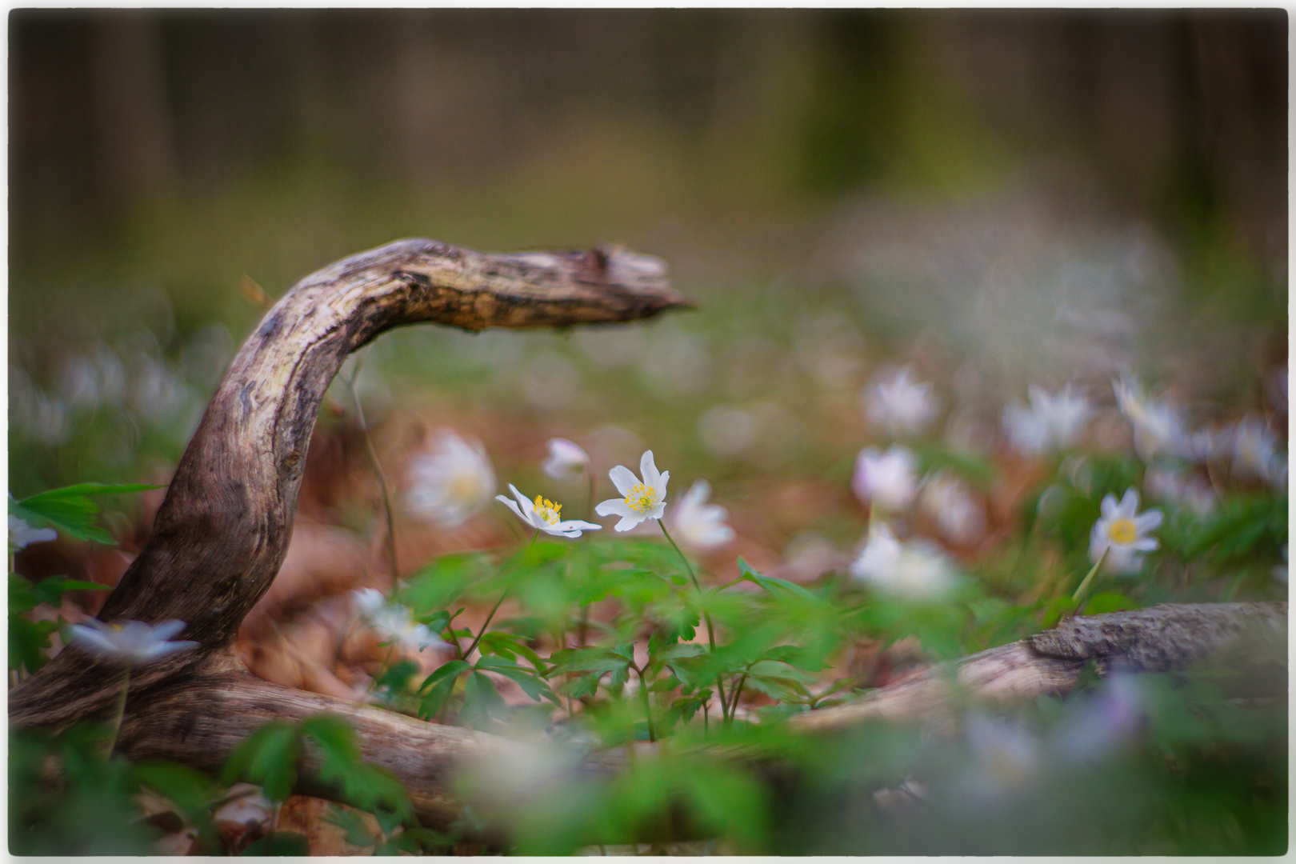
Report the longest visible dimension of the white anemone flower near column 130, row 639. Use cm. Best guess, 3.2 centimetres.
How far apart are the white anemone flower near column 130, row 639 and the weathered tree root near column 263, row 485 in real space, point to point? Use cm. My estimate is 5.3 centimetres.
